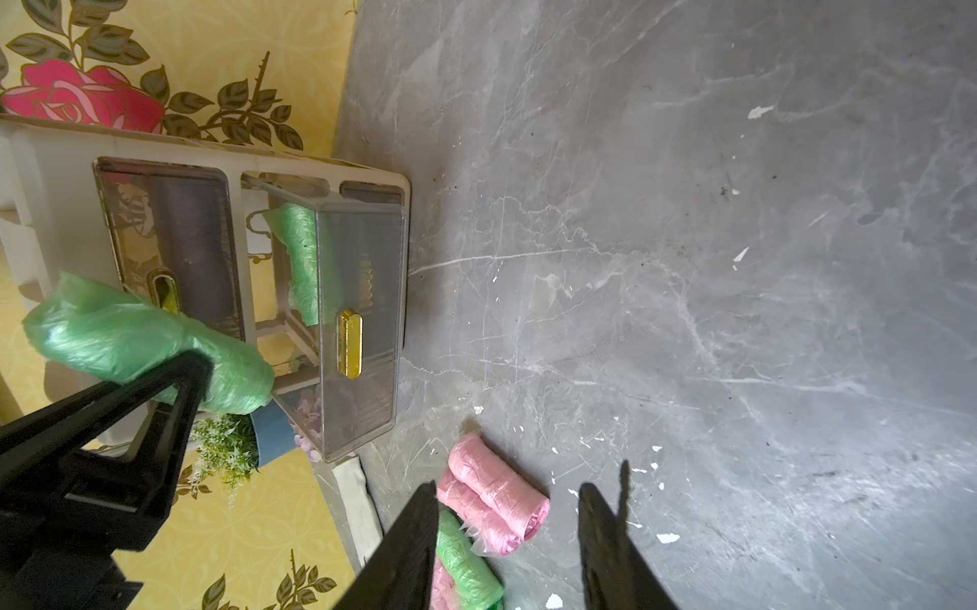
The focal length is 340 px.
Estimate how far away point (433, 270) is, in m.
0.375
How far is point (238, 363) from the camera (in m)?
0.189
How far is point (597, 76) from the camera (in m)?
0.227
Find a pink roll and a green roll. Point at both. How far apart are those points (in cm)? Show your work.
Pink roll: pixel (480, 468), depth ~ 32.6 cm
Green roll: pixel (476, 583), depth ~ 35.7 cm
Gap in the image plane ~ 12.5 cm
Depth gap = 35.7 - 32.6 = 3.1 cm
Distance = sqrt(gap in the image plane**2 + depth gap**2) = sqrt(12.5**2 + 3.1**2) = 12.9 cm
